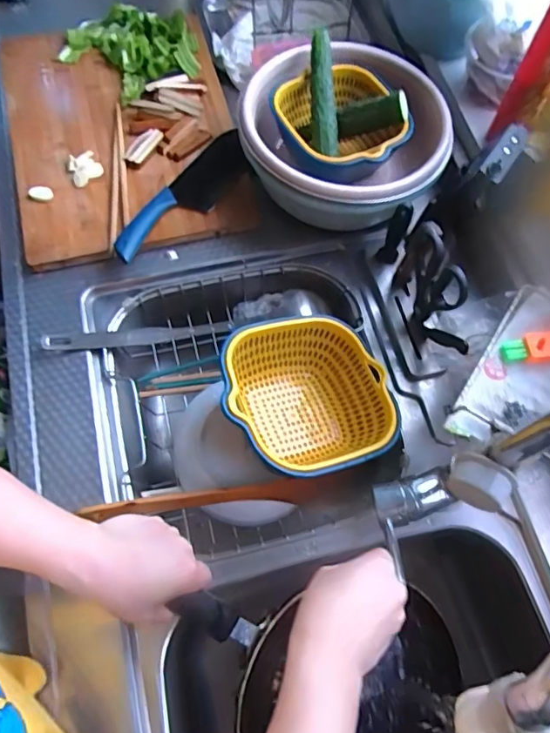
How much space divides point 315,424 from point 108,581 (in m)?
0.29

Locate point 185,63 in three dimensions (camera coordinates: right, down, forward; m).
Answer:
(-0.129, -0.438, 0.759)

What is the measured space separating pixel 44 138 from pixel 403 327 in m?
0.54

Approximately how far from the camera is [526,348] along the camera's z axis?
0.49m

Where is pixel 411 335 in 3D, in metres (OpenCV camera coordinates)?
(0.169, -0.038, 0.627)

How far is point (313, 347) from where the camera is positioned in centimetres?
61.6

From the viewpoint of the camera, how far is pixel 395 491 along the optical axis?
0.49 metres

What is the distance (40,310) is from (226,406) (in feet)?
0.97

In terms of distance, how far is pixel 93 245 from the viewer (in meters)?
0.65

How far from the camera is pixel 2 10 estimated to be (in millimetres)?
862

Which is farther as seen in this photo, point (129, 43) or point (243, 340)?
point (129, 43)

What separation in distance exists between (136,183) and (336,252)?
0.28 meters

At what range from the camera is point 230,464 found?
0.57 meters

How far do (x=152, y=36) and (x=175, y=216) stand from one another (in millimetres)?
322

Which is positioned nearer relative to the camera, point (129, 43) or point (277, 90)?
point (277, 90)

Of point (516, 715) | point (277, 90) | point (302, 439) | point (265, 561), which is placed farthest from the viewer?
point (277, 90)

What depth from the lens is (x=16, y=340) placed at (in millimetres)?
612

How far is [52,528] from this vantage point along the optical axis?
15.37 inches

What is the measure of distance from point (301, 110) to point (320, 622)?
61.2cm

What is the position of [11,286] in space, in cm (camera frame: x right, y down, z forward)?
(-31.8, -9.6, 63.1)

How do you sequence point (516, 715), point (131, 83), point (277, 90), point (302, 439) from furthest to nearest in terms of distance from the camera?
1. point (131, 83)
2. point (277, 90)
3. point (302, 439)
4. point (516, 715)

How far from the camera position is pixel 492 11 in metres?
0.59

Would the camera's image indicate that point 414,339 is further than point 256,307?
No
